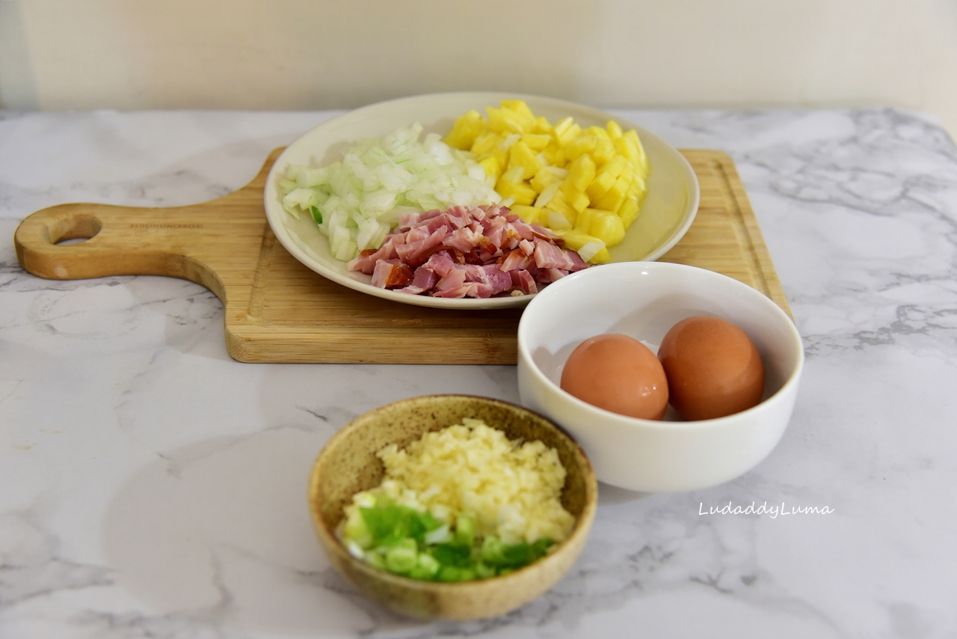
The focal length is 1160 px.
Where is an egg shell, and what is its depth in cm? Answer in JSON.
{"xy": [617, 376], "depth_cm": 53.5}
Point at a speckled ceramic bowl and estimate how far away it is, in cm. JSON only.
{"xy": [366, 472], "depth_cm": 52.6}
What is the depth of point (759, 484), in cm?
56.3
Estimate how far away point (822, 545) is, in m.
0.534
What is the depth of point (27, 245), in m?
0.683
